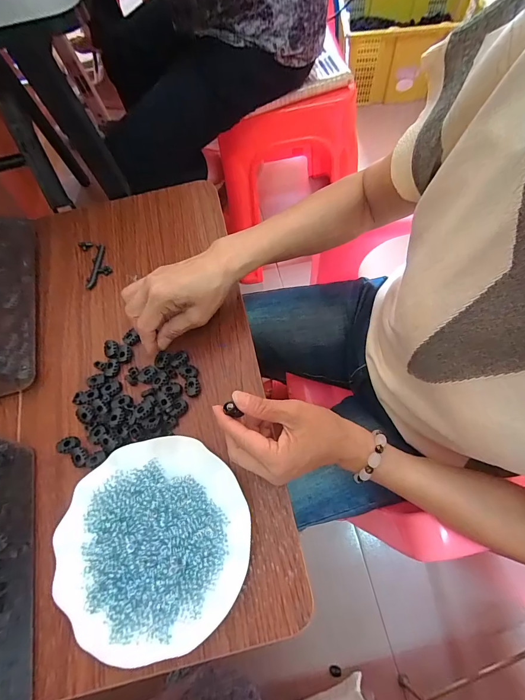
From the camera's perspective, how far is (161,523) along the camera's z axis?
32.4 cm

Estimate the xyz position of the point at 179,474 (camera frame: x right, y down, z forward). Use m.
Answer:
(-0.083, 0.129, 0.348)

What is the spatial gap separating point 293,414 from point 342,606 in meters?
0.712

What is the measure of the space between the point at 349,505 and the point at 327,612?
49.9 cm

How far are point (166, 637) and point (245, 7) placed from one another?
0.778m

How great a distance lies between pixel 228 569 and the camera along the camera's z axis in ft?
1.009

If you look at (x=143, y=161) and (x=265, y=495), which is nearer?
(x=265, y=495)

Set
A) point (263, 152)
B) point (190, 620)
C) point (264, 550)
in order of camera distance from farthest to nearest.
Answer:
1. point (263, 152)
2. point (264, 550)
3. point (190, 620)

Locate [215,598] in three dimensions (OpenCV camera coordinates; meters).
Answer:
(-0.041, 0.223, 0.299)

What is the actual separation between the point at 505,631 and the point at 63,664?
0.814 m

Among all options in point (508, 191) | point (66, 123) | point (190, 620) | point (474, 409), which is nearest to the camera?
point (508, 191)

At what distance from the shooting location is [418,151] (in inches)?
10.79

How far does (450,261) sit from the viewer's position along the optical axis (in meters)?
0.244

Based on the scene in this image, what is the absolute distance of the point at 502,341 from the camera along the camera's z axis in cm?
22.5

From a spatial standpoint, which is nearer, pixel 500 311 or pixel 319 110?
pixel 500 311

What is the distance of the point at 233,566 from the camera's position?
30.8 centimetres

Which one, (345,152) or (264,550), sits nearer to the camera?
(264,550)

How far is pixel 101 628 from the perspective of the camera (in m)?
0.300

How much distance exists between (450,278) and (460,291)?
12 millimetres

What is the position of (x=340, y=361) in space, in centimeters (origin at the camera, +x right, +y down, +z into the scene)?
(13.1, 2.1, 54.8)

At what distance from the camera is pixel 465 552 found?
1.087 feet

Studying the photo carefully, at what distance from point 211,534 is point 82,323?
0.314 m

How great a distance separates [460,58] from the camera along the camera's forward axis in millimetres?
235
